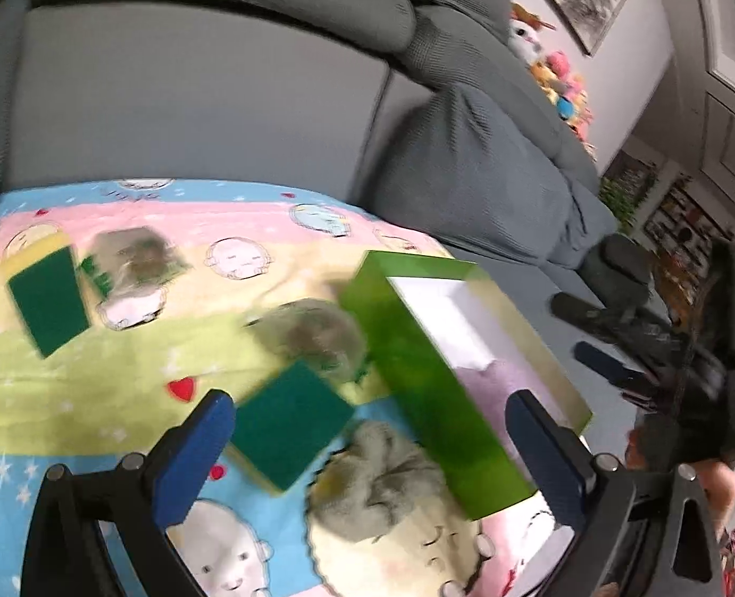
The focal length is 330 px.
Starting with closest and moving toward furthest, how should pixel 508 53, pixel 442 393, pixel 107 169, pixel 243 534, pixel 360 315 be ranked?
1. pixel 243 534
2. pixel 442 393
3. pixel 360 315
4. pixel 107 169
5. pixel 508 53

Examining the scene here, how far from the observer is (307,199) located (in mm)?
569

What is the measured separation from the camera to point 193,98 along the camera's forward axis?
41.2 centimetres

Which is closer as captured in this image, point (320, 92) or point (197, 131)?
point (197, 131)

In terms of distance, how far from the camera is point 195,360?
0.243m

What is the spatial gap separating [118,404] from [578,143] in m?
1.557

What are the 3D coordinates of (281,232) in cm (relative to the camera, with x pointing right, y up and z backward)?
(-12.2, 9.4, -44.3)

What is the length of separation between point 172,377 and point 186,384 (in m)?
0.014

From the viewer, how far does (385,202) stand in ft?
2.090

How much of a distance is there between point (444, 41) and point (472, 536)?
818 millimetres

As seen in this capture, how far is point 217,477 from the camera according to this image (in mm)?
184

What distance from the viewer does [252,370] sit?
26.1cm

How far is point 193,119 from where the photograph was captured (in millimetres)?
434

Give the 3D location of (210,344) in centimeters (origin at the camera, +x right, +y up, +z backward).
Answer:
(-13.8, -4.1, -26.2)

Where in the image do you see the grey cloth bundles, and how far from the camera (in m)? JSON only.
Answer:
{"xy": [314, 336], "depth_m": 0.250}

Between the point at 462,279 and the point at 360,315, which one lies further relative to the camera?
the point at 462,279

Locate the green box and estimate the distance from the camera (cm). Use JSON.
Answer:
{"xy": [425, 378], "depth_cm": 26.5}

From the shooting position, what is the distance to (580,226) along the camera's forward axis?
103.0 centimetres

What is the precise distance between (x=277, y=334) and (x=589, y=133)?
1.921 m
